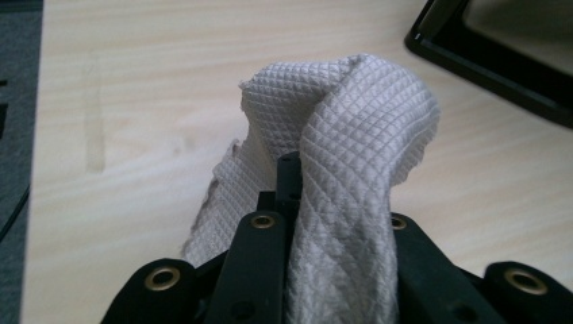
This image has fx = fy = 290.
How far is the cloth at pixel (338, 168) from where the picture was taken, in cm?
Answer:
7.4
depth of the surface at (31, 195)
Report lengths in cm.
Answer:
15.3
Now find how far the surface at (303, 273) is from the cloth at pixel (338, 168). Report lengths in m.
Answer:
0.027
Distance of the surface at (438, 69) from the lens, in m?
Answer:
0.216
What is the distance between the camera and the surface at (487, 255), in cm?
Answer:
16.2
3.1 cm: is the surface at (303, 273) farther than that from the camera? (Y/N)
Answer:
Y
